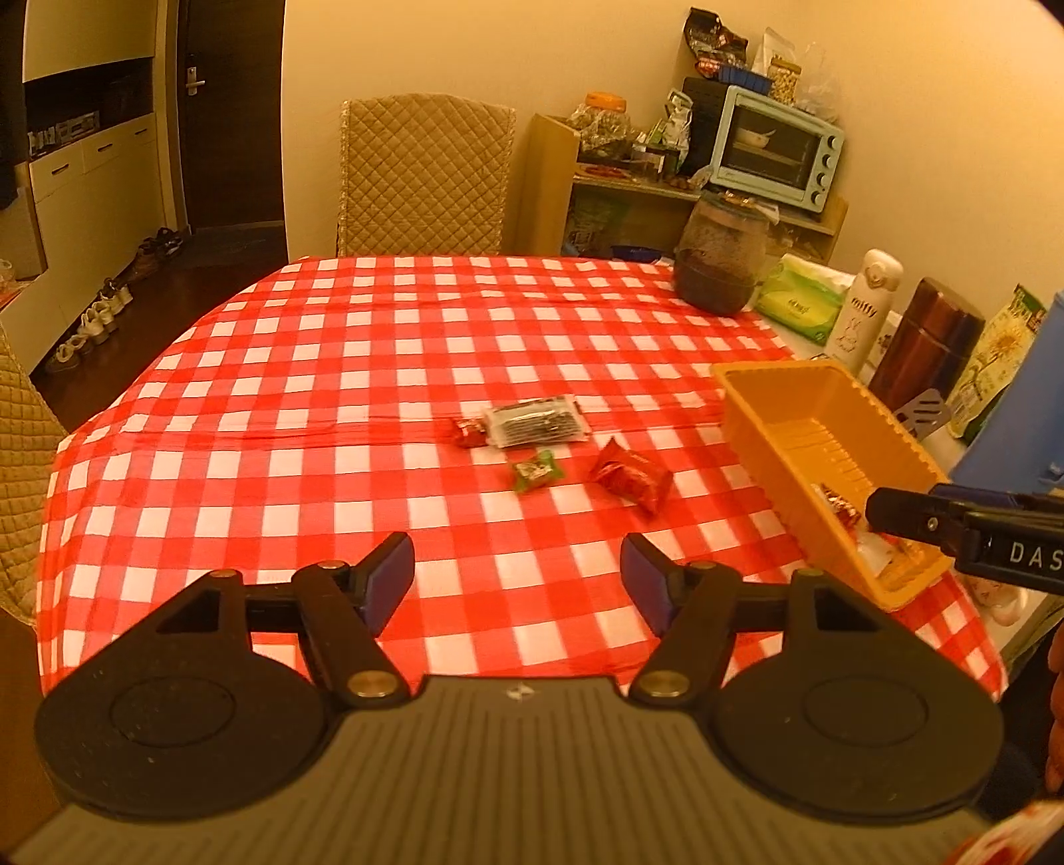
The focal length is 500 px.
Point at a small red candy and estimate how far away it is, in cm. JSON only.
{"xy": [630, 476], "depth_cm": 36.5}
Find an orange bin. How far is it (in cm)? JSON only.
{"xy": [803, 424], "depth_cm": 48.5}
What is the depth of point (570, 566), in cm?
32.5
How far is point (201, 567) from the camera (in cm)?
27.6
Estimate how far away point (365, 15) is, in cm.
94.4
